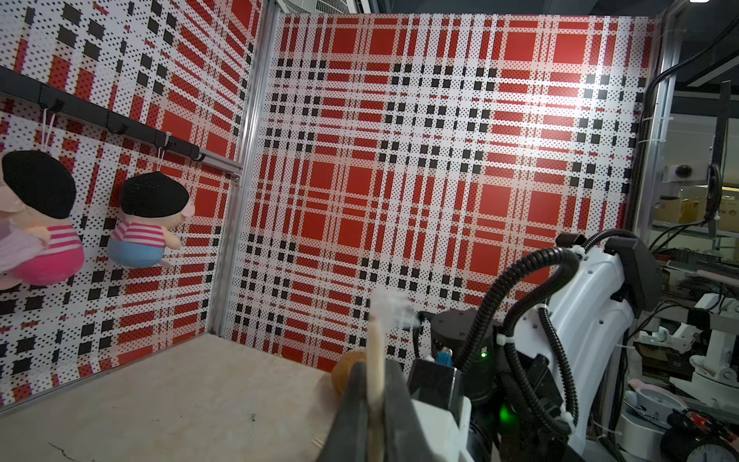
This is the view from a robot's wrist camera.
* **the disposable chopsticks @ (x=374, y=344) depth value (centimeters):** 7.2
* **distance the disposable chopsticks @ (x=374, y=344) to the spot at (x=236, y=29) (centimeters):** 90.7
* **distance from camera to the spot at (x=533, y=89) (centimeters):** 65.3
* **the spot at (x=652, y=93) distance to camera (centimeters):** 58.0
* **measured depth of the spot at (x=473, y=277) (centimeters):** 65.9
